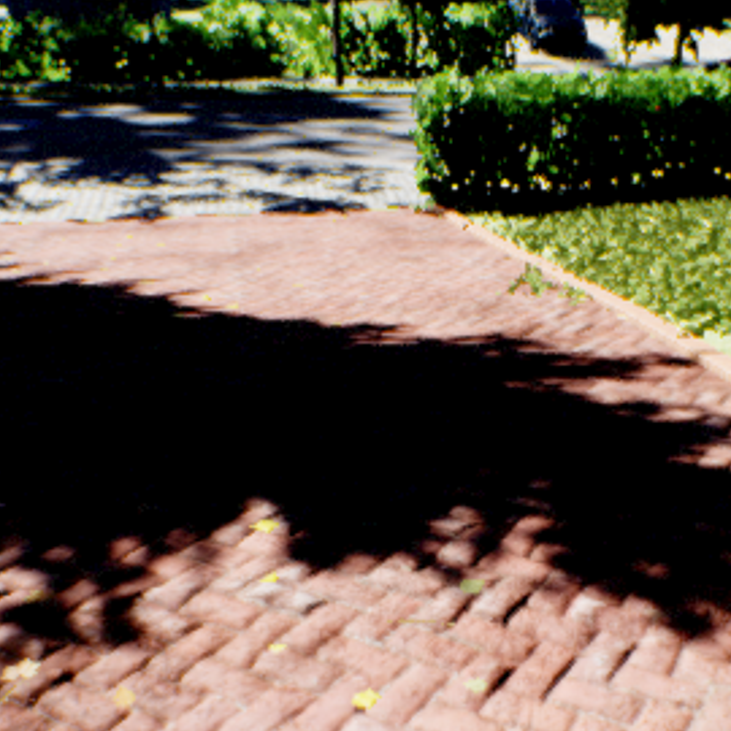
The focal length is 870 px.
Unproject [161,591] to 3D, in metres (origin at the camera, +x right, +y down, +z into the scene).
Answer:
(-0.84, 0.97, 3.63)

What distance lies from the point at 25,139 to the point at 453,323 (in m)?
15.5

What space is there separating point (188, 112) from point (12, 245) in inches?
486

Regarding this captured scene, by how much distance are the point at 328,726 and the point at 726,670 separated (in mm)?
1465

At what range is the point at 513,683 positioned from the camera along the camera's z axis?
9.65 feet

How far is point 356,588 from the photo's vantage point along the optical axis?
356 cm

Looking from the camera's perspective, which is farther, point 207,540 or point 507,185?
point 507,185

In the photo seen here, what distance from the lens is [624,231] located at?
1043cm

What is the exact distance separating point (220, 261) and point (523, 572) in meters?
7.48

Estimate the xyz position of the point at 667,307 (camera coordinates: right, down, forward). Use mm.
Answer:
(2580, -457, 7302)

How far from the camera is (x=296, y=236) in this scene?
39.4ft

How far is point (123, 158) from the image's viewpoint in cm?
1815

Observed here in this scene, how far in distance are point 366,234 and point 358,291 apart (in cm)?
359

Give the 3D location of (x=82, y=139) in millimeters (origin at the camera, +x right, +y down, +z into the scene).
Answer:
(-5781, -4492, 20068)

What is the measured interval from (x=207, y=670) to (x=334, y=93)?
949 inches

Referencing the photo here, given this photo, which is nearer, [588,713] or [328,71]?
[588,713]

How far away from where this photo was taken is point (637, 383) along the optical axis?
568 cm

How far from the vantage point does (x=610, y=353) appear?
6.32 metres

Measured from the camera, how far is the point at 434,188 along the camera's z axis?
45.6 feet

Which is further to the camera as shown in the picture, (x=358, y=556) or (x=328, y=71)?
(x=328, y=71)

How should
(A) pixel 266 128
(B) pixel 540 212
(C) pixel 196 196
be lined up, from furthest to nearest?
(A) pixel 266 128
(C) pixel 196 196
(B) pixel 540 212

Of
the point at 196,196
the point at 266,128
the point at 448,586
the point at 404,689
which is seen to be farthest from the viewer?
the point at 266,128

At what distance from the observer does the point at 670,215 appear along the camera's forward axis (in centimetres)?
1214
